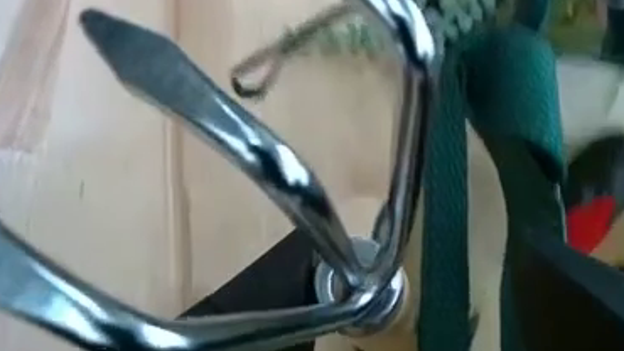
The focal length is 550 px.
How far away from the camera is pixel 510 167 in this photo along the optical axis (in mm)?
127

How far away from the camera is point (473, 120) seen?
13.1cm

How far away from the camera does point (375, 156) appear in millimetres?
301

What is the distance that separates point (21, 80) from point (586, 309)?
263mm

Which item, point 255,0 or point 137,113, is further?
point 255,0

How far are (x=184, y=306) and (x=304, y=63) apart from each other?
6.20 inches

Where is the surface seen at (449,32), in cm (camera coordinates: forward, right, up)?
(29.2, 7.6, 7.9)

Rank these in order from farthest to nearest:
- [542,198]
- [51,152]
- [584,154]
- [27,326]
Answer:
[51,152]
[27,326]
[584,154]
[542,198]

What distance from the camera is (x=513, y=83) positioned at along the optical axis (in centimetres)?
13.0

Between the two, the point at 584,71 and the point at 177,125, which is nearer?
the point at 584,71

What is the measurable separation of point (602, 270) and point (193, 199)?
0.658ft

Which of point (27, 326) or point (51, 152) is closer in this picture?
point (27, 326)

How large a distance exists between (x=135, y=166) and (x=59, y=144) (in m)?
0.033

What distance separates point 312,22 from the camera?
344 millimetres

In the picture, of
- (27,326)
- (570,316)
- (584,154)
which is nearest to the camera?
(570,316)

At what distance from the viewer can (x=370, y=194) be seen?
285 millimetres

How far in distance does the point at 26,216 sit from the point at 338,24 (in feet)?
0.690

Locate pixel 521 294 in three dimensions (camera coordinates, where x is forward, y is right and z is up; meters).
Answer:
(0.095, 0.038, -0.021)

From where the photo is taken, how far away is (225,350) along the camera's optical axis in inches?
2.47

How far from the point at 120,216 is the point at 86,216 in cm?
1.3

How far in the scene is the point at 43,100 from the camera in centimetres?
26.0

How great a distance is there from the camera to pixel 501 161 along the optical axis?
0.417 ft

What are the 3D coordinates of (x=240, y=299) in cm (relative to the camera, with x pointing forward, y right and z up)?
(7.6, -0.9, -1.7)
